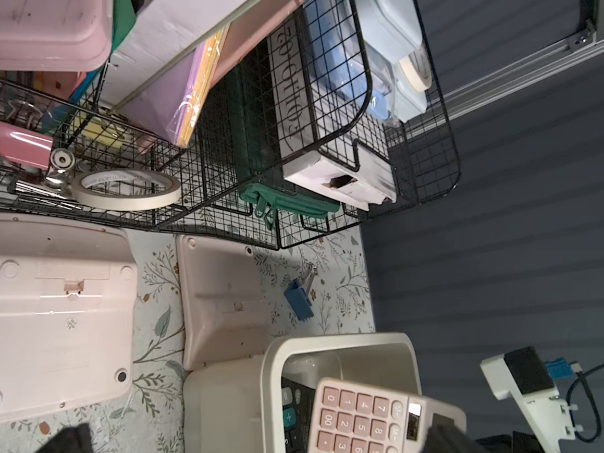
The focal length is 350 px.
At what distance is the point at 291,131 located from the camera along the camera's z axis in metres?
0.32

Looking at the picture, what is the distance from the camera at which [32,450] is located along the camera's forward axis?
8.93 inches

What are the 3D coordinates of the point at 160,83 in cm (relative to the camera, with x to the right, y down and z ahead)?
(-11.5, -10.8, 27.5)

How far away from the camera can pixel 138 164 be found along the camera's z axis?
361 millimetres

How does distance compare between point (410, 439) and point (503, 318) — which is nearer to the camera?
point (410, 439)

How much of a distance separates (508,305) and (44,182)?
2.396ft

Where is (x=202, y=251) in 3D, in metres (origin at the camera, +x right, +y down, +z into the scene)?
(-0.116, 0.027, 0.391)

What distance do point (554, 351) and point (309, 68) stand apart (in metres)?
0.62

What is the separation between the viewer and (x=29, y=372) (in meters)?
0.23

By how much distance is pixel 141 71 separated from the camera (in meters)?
0.27

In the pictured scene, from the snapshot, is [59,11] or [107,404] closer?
[59,11]

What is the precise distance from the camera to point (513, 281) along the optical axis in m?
0.68

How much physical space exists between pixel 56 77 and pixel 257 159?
17.3 cm

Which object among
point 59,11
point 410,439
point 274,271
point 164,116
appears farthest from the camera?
point 274,271

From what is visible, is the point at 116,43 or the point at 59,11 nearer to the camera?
the point at 59,11

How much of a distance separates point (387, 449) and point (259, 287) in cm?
21.3

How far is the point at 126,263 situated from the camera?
0.953 ft

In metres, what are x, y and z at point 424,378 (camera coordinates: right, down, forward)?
(0.241, 0.286, 0.732)

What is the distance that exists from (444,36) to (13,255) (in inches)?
26.29

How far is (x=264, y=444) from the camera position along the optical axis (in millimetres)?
237

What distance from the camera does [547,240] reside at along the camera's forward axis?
2.196ft

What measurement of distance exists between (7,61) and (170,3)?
10.8 cm

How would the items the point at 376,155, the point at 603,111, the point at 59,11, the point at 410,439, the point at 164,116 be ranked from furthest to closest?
the point at 603,111
the point at 376,155
the point at 410,439
the point at 164,116
the point at 59,11
